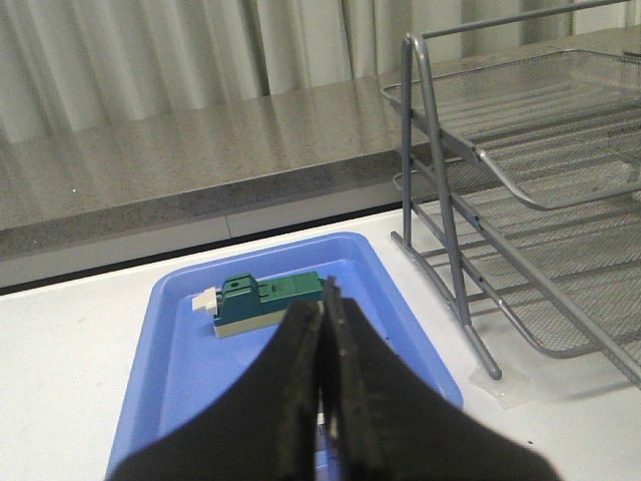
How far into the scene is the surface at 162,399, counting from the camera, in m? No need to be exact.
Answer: Approx. 0.45m.
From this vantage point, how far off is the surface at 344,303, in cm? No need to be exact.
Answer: Approx. 11cm.
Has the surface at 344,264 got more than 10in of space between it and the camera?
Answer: Yes.
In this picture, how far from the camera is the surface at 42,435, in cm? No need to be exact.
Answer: Approx. 44cm.
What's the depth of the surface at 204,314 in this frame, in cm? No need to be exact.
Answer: Approx. 57cm.
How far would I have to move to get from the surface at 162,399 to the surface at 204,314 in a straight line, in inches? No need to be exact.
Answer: Approx. 5in.
